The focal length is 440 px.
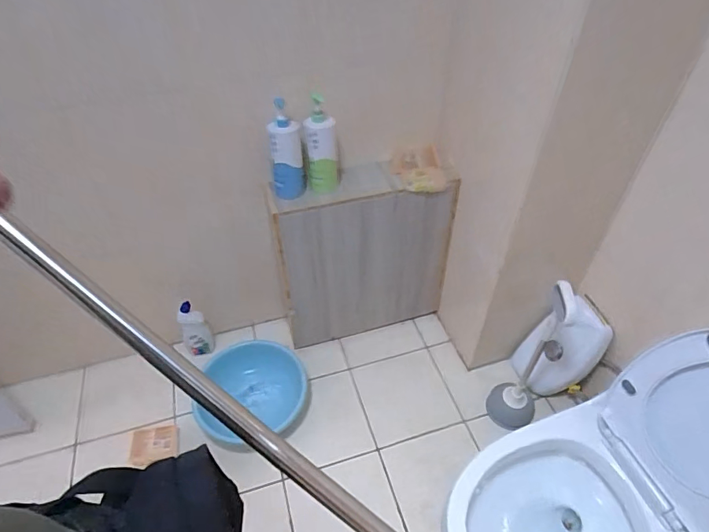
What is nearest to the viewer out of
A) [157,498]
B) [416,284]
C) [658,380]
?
[157,498]

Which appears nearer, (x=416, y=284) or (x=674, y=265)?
(x=674, y=265)

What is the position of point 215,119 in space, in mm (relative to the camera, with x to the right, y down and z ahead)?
(-354, -373, 1136)

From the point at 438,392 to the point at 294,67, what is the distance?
1.11 meters

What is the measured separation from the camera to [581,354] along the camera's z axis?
4.544ft

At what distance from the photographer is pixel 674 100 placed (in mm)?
1022

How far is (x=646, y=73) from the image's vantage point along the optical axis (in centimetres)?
101.3

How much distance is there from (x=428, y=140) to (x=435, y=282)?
19.80 inches

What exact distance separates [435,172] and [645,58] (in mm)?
533

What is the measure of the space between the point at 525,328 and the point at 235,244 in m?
0.98

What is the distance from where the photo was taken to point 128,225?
1370 millimetres

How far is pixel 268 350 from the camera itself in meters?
1.50

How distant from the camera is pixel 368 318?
1.64 m

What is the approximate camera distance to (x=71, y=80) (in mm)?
1057

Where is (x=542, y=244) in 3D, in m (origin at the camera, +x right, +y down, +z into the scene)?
(0.579, -0.067, 1.369)

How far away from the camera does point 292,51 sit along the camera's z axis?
3.061ft

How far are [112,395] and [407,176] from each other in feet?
3.90

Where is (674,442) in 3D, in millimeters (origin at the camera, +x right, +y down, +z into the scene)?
(644, 356, 897)

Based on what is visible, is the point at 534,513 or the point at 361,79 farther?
the point at 534,513

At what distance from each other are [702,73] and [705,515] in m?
0.89

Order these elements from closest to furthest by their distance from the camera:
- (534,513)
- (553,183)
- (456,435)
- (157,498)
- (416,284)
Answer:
(157,498), (534,513), (553,183), (456,435), (416,284)

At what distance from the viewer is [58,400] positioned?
1.46 m
